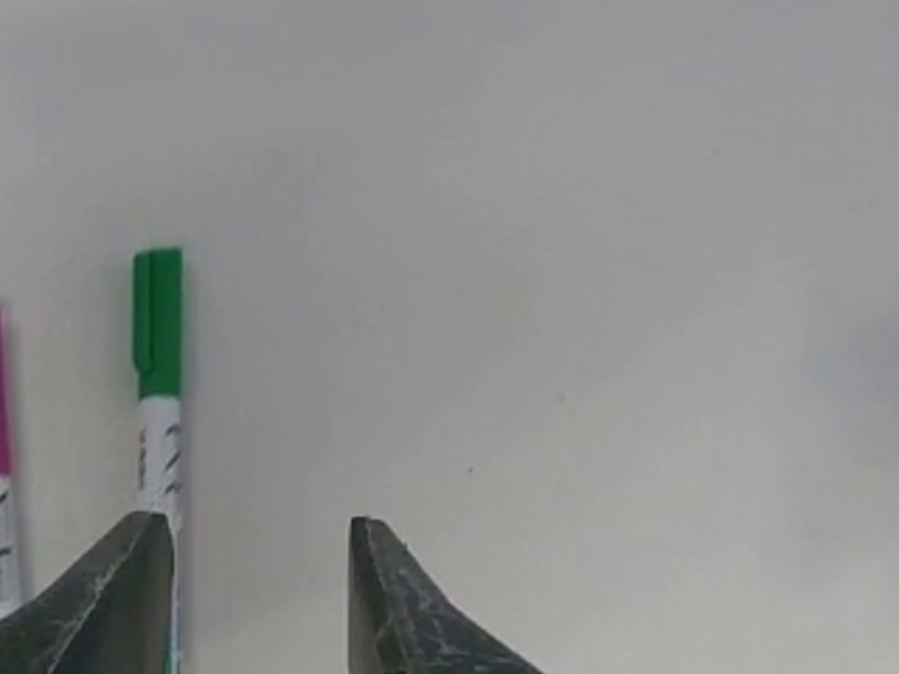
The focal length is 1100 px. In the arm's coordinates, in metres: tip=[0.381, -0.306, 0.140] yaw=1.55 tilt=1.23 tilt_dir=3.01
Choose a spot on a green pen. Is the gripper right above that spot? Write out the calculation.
Green pen: pixel (161, 467)
Spot straight below the gripper: (155, 657)
Error right in the picture: about -0.001 m
Error up in the picture: about 0.047 m
Picture right, in the arm's axes = (cos(yaw), sin(yaw)) = (cos(1.55), sin(1.55)) = (0.021, 1.000)
Picture up, in the arm's axes = (-sin(yaw), cos(yaw)) = (-1.000, 0.021)
Move = error right * picture right + error up * picture up = -0.001 * (0.021, 1.000) + 0.047 * (-1.000, 0.021) = (-0.047, 0.000) m
Target = tip + move = (0.381, -0.306) + (-0.047, 0.000) = (0.334, -0.306) m
Distance to move = sqrt((-0.047)^2 + 0.000^2) = 0.047 m
Lined up (within 0.02 m)? 0.047 >= 0.02, so no
